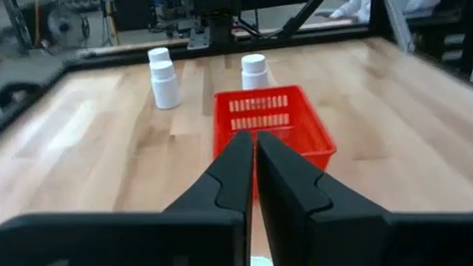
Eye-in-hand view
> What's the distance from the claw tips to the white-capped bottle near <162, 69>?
Estimated at 41.7 cm.
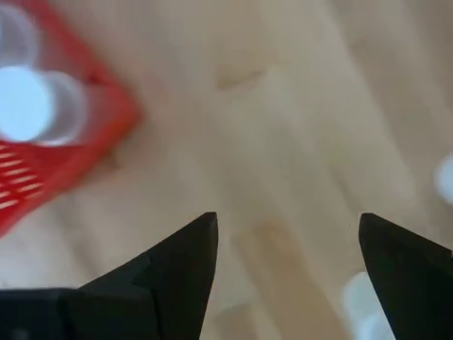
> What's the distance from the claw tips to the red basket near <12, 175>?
Estimated at 19.8 cm.
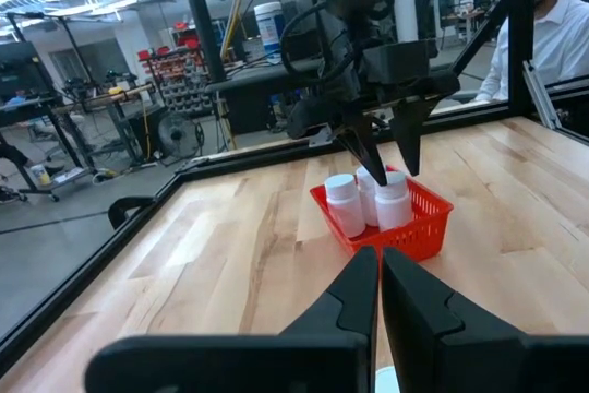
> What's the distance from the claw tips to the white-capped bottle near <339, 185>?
Estimated at 29.8 cm.
